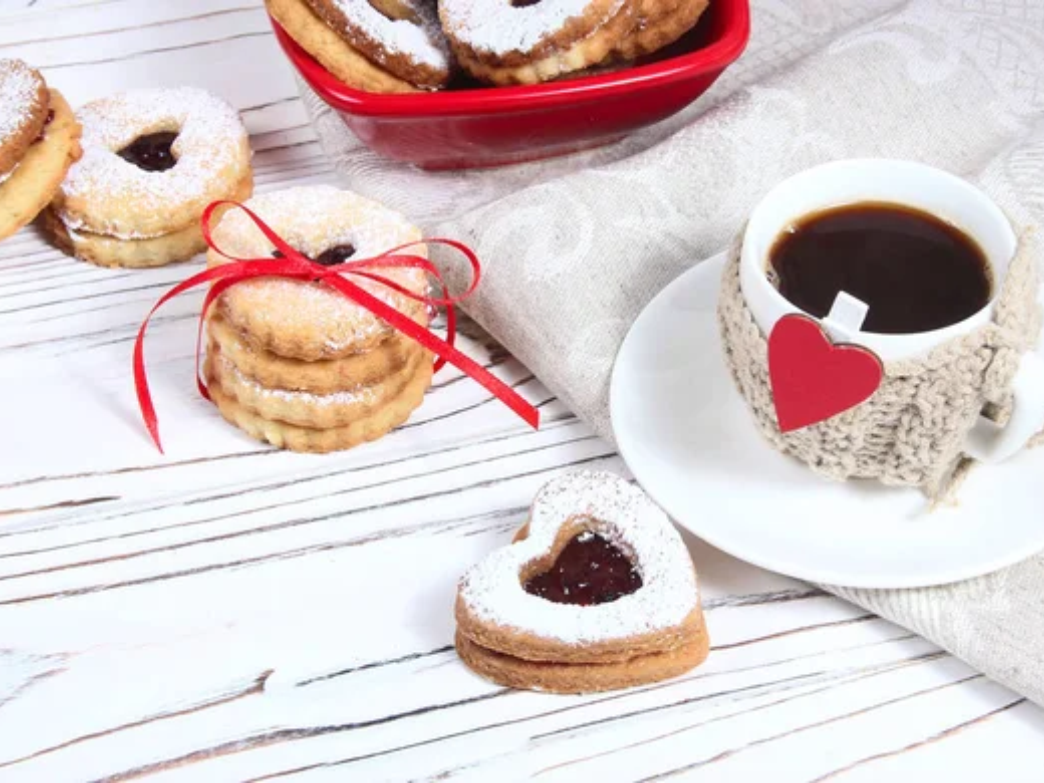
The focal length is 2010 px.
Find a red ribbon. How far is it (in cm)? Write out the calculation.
Location: (348, 290)
Edge pixels: (167, 294), (537, 410)
Size in the image = sqrt((537 - 167)**2 + (410 - 294)**2) = 388 px
Real size ~ 11.5 cm
Depth = focal length * real size / size in the image = 2010 * 11.5 / 388 = 59.6 cm
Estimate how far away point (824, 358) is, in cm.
53.1
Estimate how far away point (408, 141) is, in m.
0.68
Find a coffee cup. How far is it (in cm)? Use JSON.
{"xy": [852, 312], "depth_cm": 53.0}
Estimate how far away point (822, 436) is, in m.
0.55
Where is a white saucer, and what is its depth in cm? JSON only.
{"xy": [852, 514], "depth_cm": 56.7}
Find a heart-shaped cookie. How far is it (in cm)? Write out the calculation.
Location: (585, 595)
Edge pixels: (458, 633), (691, 563)
Size in the image = sqrt((691 - 458)**2 + (633 - 563)**2) = 243 px
Real size ~ 6.7 cm
Depth = focal length * real size / size in the image = 2010 * 6.7 / 243 = 55.4 cm
